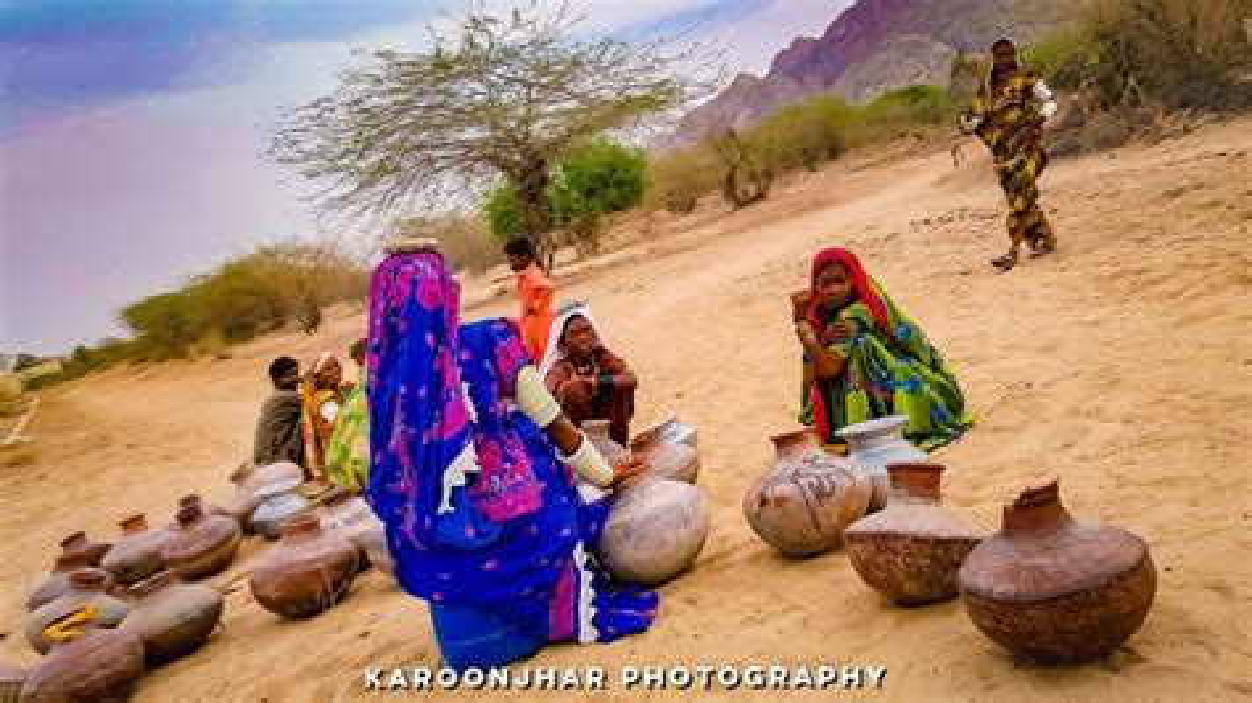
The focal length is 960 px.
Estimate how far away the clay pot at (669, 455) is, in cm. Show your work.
Edges: (633, 437), (698, 474)
True size ≈ 34.4 cm
Size in the image = √((698 − 633)² + (474 − 437)²) = 75 px
Depth = focal length × true size ÷ size in the image = 960 × 34.4 ÷ 75 = 440.3 cm
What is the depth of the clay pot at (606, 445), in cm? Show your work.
Edges: (586, 420), (616, 464)
True size ≈ 22.1 cm
Size in the image = √((616 − 586)² + (464 − 420)²) = 53 px
Depth = focal length × true size ÷ size in the image = 960 × 22.1 ÷ 53 = 400.3 cm
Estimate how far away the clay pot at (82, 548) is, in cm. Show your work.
Edges: (62, 540), (103, 557)
True size ≈ 23.5 cm
Size in the image = √((103 − 62)² + (557 − 540)²) = 44 px
Depth = focal length × true size ÷ size in the image = 960 × 23.5 ÷ 44 = 512.7 cm
